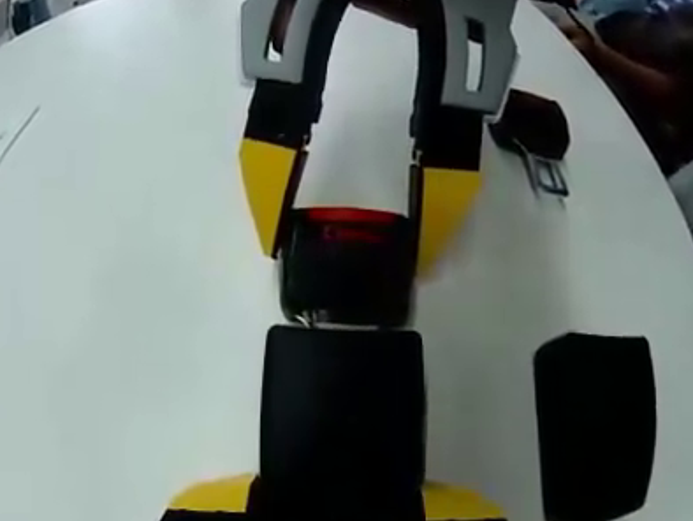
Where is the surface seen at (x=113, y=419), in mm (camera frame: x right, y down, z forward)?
(-96, 63, 120)

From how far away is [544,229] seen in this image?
0.592 ft

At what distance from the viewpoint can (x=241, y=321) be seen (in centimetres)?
14.6

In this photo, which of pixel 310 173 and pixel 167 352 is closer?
pixel 167 352

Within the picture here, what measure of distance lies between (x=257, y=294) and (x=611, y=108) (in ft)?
1.16

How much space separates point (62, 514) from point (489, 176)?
27.2 cm

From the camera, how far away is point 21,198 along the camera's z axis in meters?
0.18

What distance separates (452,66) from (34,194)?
25.4 cm

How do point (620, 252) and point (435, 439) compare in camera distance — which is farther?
point (620, 252)

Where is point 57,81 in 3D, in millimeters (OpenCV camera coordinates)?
(-294, -199, 268)

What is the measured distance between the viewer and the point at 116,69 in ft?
0.86

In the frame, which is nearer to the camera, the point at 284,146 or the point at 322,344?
the point at 322,344

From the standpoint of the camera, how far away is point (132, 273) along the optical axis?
155mm

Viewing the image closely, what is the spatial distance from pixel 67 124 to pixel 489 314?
0.32 metres

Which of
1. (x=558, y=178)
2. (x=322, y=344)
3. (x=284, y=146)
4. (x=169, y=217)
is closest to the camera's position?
(x=322, y=344)

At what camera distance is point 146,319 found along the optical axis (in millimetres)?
144

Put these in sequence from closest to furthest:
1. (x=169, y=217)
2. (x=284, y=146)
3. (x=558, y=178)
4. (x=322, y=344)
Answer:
(x=322, y=344)
(x=284, y=146)
(x=169, y=217)
(x=558, y=178)

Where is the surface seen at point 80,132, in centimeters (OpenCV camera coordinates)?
(-19.4, -10.2, 21.3)

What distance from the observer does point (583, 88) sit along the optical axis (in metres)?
0.28

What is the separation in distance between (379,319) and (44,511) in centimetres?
17.3

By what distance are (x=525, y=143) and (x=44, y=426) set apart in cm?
29.6

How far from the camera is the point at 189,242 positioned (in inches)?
6.49

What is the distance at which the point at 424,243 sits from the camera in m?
0.15
